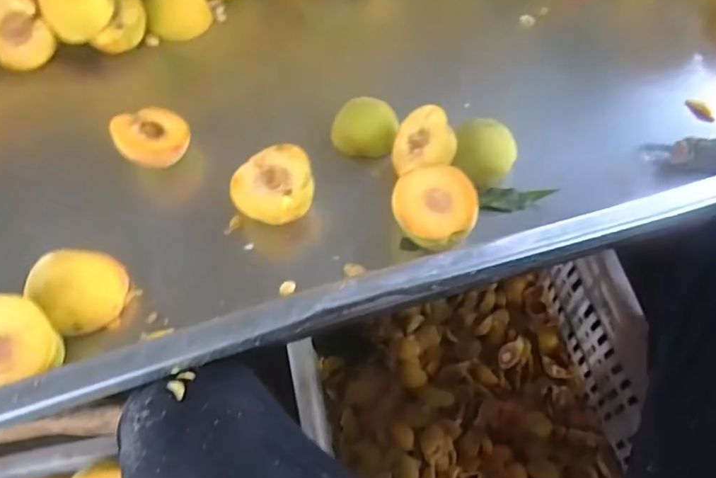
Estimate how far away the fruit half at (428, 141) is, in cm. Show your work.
Endpoints: (439, 106), (398, 177)
Actual size ≈ 6.8 cm
Size in pixels = √((439 - 398)² + (177 - 106)²) = 82 px
Focal length ≈ 560 px
Depth = focal length × actual size / size in pixels = 560 × 6.8 / 82 = 46.4 cm
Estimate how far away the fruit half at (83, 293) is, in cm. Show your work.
Endpoints: (23, 293), (129, 293)
Actual size ≈ 7.7 cm
Size in pixels = 129 - 23 = 106 px
Depth = focal length × actual size / size in pixels = 560 × 7.7 / 106 = 40.7 cm
